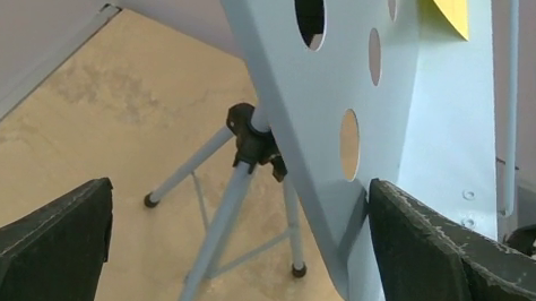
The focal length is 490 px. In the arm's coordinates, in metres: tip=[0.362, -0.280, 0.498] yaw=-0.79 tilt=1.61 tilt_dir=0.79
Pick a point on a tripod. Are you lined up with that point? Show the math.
Tripod: pixel (248, 126)
Going straight down, the gripper lands at: (238, 190)
Offset right in the image ≈ 0.033 m
Offset up in the image ≈ 0.180 m
Image right, in the arm's axes = (cos(yaw), sin(yaw)) = (cos(-0.79), sin(-0.79)) = (0.704, -0.710)
Image up, in the arm's axes = (-sin(yaw), cos(yaw)) = (0.710, 0.704)
Move = offset right × image right + offset up × image up = 0.033 × (0.704, -0.710) + 0.180 × (0.710, 0.704) = (0.151, 0.103) m
Goal = tip + move = (0.362, -0.280) + (0.151, 0.103) = (0.513, -0.177) m
Length of the move = √(0.151² + 0.103²) = 0.183 m
Lined up (within 0.02 m)? 0.183 ≥ 0.02, so no
